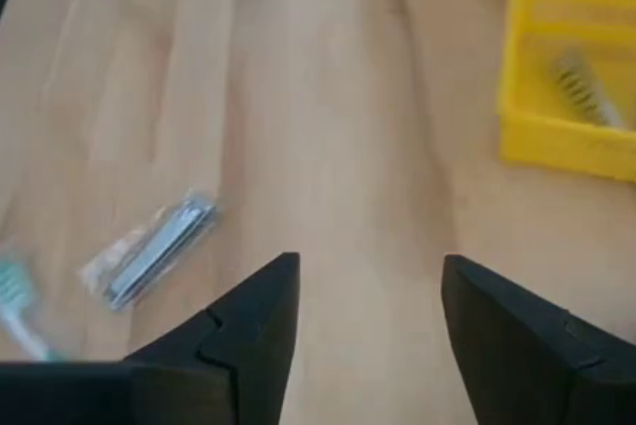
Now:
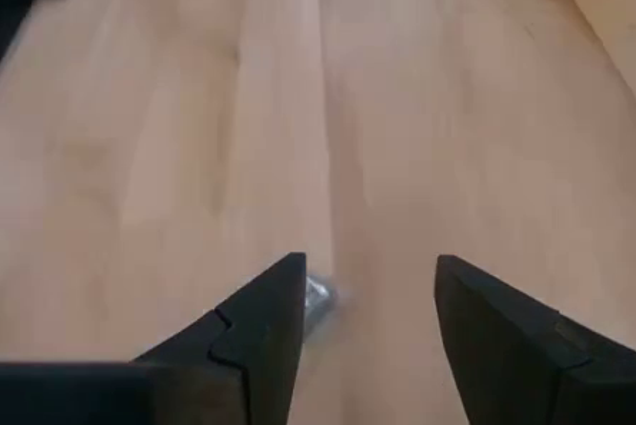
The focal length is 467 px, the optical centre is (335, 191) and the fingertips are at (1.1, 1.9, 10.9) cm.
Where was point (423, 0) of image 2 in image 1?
[308, 7]
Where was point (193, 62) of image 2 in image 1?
[138, 47]
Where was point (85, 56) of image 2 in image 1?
[57, 34]
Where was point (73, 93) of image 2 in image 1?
[50, 64]
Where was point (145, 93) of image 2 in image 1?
[103, 69]
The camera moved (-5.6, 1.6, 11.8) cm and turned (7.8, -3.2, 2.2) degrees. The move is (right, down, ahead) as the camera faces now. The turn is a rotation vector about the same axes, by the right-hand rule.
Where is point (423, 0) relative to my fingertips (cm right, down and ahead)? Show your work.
Match in image 1: (308, 7)
Lens distortion: small
With the camera's turn undone = (308, 7) rotated by (-7.8, 3.2, -2.2) degrees = (329, 78)
Parallax in x = 329 − 423 = -94 px
Pixels from centre = 329 − 335 = -6 px
Depth = (focal length × move right − pixels from centre × move ahead) ÷ parallax = (467 × (-5.6) − (-6) × 11.8) ÷ (-94) = (-2615.2 − (-70.8)) ÷ (-94) = -2544.4 ÷ (-94) = 27.1 cm
Right of the camera = (x − centre x) × depth ÷ focal length = (423 − 335) × 27.1 ÷ 467 = 5.1 cm
Down from the camera = (y − centre y) × depth ÷ focal length = (0 − 191) × 27.1 ÷ 467 = -11.1 cm
From the fingertips = (right, down, depth) − fingertips = (5.1, -11.1, 27.1) − (1.1, 1.9, 10.9) = (4.0, -13.0, 16.2) cm
Would the fingertips close on that exact spot? no
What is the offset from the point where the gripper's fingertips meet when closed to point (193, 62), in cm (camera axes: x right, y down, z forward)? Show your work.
Match in image 1: (138, 47)
Lens distortion: small
With the camera's turn undone = (138, 47) rotated by (-7.8, 3.2, -2.2) degrees = (170, 123)
Parallax in y = 123 − 62 = 61 px
Pixels from centre = 123 − 191 = -68 px
Depth = (focal length × move down − pixels from centre × move ahead) ÷ parallax = (467 × 1.6 − (-68) × 11.8) ÷ 61 = (747.2 − (-802.4)) ÷ 61 = 1549.6 ÷ 61 = 25.4 cm
Right of the camera = (x − centre x) × depth ÷ focal length = (193 − 335) × 25.4 ÷ 467 = -7.7 cm
Down from the camera = (y − centre y) × depth ÷ focal length = (62 − 191) × 25.4 ÷ 467 = -7.0 cm
From the fingertips = (right, down, depth) − fingertips = (-7.7, -7.0, 25.4) − (1.1, 1.9, 10.9) = (-8.8, -8.9, 14.5) cm
Would the fingertips close on that exact spot? no
